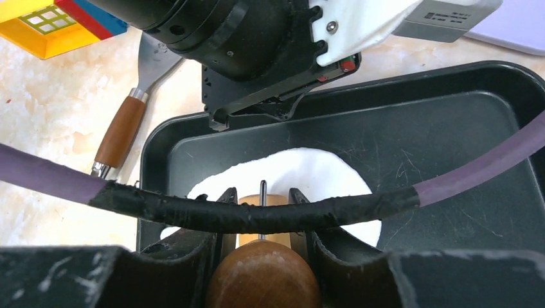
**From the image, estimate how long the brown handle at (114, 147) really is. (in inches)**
2.9 inches.

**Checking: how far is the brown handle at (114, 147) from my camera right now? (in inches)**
11.3 inches.

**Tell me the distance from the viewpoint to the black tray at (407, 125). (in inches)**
9.5 inches.

